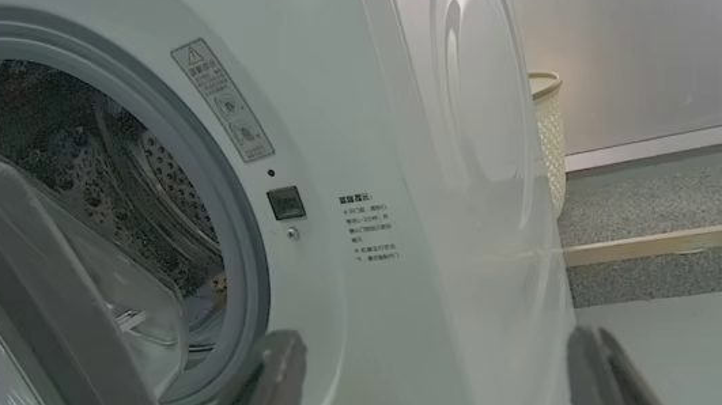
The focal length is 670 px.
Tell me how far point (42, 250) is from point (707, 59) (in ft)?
4.034

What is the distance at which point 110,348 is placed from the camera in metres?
0.308

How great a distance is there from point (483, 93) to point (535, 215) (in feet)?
0.612

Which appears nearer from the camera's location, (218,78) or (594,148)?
(218,78)

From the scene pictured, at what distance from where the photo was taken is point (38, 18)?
1.590 feet

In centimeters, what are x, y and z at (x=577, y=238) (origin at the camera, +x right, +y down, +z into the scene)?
(37.2, 6.3, 113.0)

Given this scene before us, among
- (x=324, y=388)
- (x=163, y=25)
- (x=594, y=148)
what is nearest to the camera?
(x=163, y=25)

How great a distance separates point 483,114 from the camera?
1.877 ft

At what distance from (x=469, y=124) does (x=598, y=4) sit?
0.838 m

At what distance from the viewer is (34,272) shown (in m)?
0.294

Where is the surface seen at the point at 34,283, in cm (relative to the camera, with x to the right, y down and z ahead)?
(-13.7, 3.5, 29.2)

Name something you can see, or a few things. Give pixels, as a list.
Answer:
- drum [161,174]

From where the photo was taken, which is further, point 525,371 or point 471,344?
point 525,371

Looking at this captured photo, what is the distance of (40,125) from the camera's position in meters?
0.741

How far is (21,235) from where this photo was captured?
0.969ft

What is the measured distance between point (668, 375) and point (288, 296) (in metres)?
0.656

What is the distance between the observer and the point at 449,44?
50.8 cm

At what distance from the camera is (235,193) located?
19.12 inches
